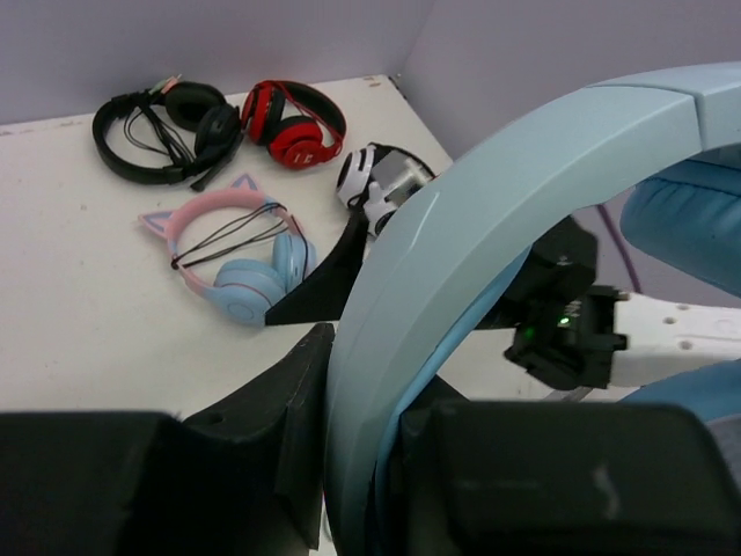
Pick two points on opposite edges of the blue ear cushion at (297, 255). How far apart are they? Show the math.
Actual size ≈ 5.8 cm
Endpoints: (274, 268), (313, 247)
Size in pixels = √((313 − 274)² + (268 − 247)²) = 44 px
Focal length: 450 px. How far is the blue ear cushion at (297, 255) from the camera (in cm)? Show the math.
Depth = focal length × actual size / size in pixels = 450 × 5.8 / 44 = 59.3 cm
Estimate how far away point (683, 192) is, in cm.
10.6
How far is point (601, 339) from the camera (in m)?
0.338
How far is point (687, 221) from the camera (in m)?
0.106
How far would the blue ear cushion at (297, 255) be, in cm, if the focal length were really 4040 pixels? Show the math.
Depth = focal length × actual size / size in pixels = 4040 × 5.8 / 44 = 532.5 cm
